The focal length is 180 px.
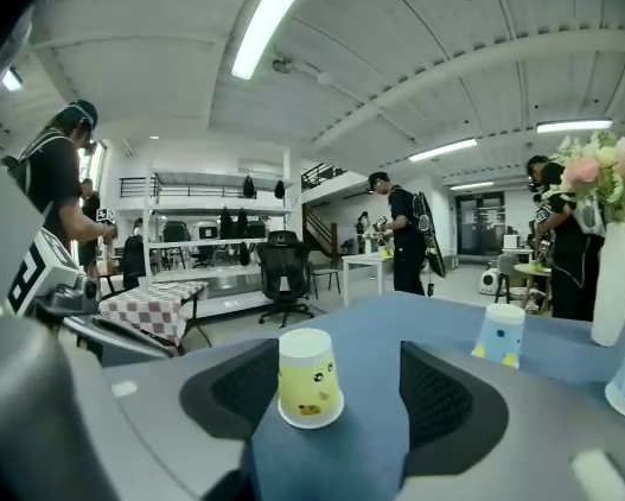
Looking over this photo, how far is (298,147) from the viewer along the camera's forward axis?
10.256 ft

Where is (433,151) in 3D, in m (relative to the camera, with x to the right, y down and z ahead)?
(1.980, -1.708, 2.386)

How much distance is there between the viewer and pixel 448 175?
4.197 m

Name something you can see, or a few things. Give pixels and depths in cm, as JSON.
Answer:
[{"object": "yellow cup", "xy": [310, 378], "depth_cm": 14.2}]

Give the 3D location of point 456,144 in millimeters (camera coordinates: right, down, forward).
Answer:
(2183, -1712, 2036)

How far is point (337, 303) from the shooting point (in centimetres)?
271.4

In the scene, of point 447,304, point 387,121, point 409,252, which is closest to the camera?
point 447,304

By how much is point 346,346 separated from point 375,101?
9.291ft

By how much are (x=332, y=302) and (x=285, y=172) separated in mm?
2408

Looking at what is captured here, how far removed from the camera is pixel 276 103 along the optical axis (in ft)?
7.062

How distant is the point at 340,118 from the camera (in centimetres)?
247.4

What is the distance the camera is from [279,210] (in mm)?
2637

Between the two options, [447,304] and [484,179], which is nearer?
[447,304]

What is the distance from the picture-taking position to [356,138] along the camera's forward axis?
303.4 cm

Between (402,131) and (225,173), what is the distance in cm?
295.8

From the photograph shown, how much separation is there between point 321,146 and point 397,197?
2.184 m

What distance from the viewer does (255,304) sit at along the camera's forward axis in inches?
96.29

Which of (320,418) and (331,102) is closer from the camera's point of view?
(320,418)
